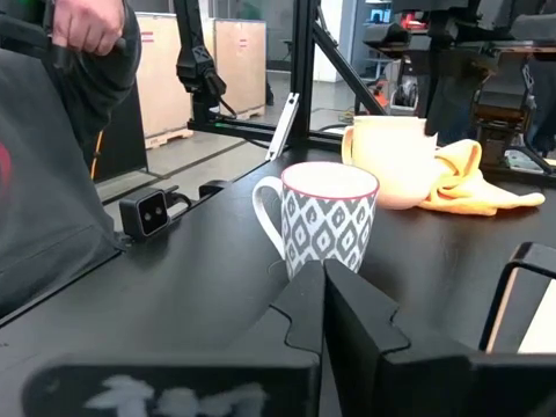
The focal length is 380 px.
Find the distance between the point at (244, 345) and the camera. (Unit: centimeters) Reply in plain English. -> The z-distance from the camera to the point at (244, 345) is 6.1 centimeters.
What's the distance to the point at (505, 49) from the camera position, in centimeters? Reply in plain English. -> The camera sees the point at (505, 49) at a depth of 31.0 centimeters.
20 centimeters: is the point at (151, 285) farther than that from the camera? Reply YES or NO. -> YES
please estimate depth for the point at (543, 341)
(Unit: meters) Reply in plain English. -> Measured from the camera, the point at (543, 341) is 0.242 meters away.
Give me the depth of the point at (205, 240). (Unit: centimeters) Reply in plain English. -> Seen from the camera, the point at (205, 240) lies at a depth of 43.1 centimeters.
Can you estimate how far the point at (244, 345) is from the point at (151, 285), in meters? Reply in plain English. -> Going straight from the point at (151, 285) to the point at (244, 345) covers 0.319 meters.
